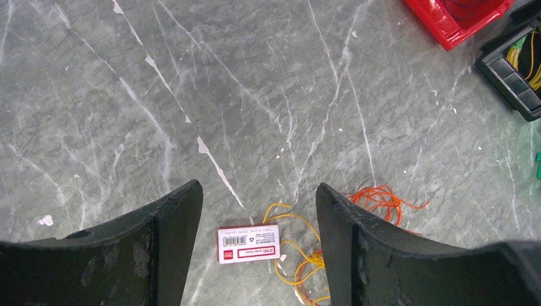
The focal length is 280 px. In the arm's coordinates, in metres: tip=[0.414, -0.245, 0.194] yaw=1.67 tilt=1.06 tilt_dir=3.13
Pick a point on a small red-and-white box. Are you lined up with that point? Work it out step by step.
Small red-and-white box: pixel (249, 242)
Going straight down, the gripper lands at: (235, 194)
Gap right in the picture ≈ 0.017 m
Gap up in the picture ≈ -0.054 m
Picture right, in the arm's axes = (cos(yaw), sin(yaw)) = (cos(1.67), sin(1.67)) = (-0.099, 0.995)
Picture up, in the arm's axes = (-sin(yaw), cos(yaw)) = (-0.995, -0.099)
Move = gap right × picture right + gap up × picture up = 0.017 × (-0.099, 0.995) + (-0.054) × (-0.995, -0.099) = (0.052, 0.022) m
Target = tip + move = (0.414, -0.245) + (0.052, 0.022) = (0.466, -0.223) m
Distance to move = √(0.052² + 0.022²) = 0.056 m
Lined up (within 0.02 m)? 0.056 ≥ 0.02, so no
